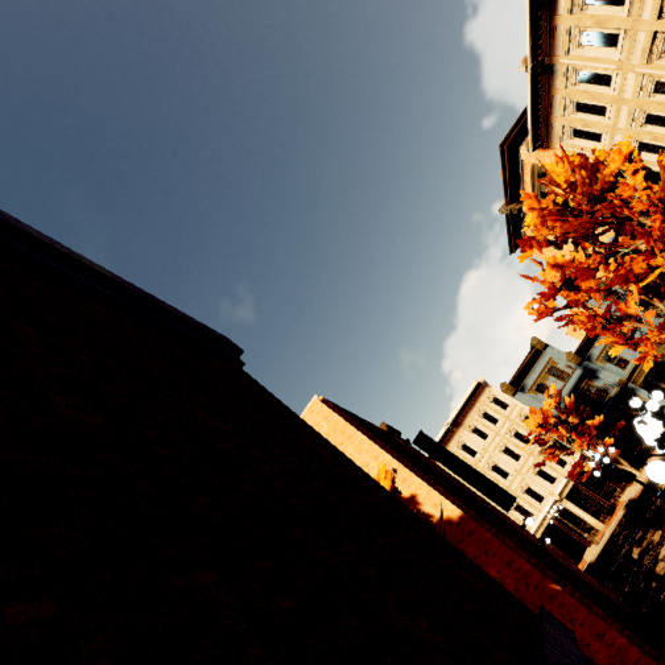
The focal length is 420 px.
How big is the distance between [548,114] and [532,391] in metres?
22.8

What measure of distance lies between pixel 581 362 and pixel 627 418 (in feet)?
17.7

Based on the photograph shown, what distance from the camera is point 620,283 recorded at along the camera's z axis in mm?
15578

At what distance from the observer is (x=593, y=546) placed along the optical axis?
2989 cm

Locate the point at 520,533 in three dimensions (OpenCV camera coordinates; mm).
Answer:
(7393, 7842, 16168)

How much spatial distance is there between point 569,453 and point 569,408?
397 cm

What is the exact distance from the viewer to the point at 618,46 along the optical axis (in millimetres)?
16319

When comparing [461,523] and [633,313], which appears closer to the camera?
[461,523]

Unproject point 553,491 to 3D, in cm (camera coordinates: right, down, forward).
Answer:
(1779, 1272, 3317)

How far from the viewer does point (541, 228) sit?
1575 cm

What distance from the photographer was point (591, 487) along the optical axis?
32195mm

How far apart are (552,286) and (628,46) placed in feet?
37.7

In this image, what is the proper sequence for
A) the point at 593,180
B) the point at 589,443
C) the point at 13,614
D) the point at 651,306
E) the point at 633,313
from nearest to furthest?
the point at 13,614 < the point at 593,180 < the point at 633,313 < the point at 589,443 < the point at 651,306

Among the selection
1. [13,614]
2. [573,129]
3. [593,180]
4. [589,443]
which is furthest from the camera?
[589,443]

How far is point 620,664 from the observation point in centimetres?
946

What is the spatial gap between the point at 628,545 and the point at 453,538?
15426mm

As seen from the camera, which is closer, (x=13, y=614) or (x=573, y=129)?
(x=13, y=614)

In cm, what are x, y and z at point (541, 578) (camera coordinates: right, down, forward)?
(541, 632, 1063)

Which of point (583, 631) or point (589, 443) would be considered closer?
point (583, 631)

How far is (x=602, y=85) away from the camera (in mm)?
18100

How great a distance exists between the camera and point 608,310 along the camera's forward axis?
73.9 ft

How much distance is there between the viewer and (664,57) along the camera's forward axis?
618 inches

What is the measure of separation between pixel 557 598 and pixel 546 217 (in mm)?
12249
